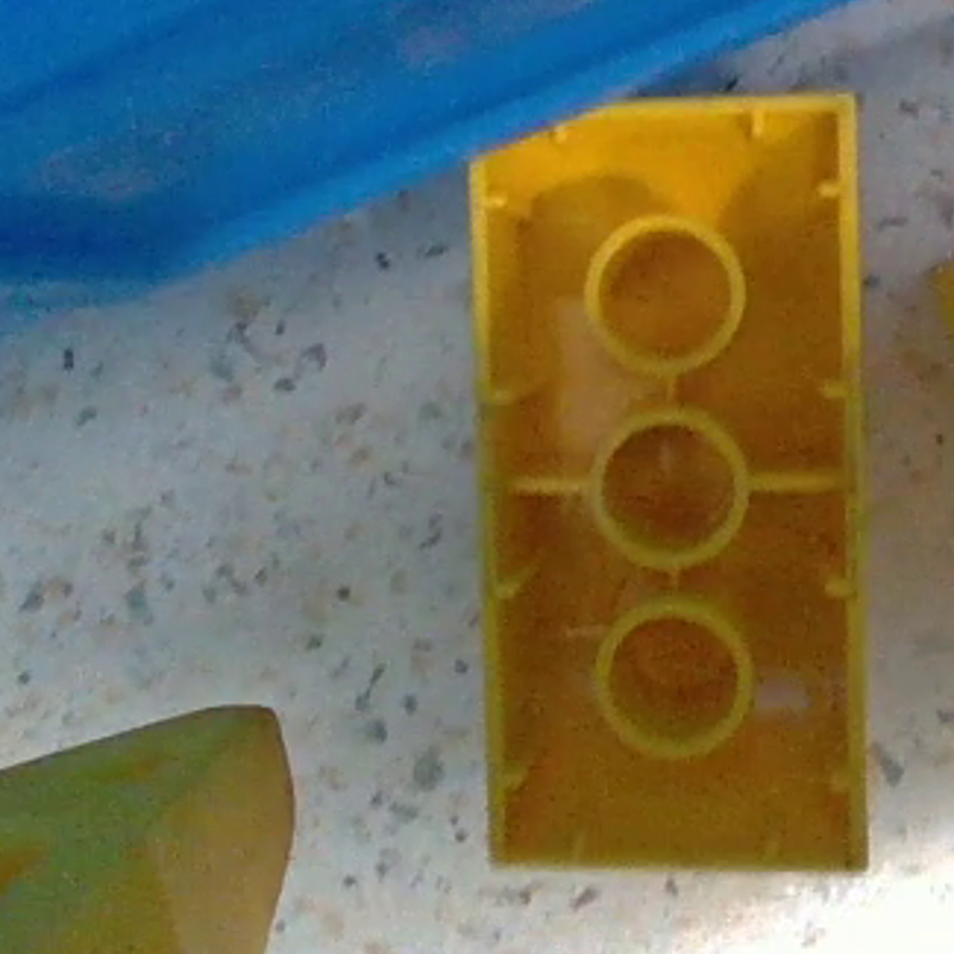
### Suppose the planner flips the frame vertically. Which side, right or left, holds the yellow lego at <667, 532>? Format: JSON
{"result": "right"}

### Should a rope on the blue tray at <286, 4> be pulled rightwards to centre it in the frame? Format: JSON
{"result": "yes"}

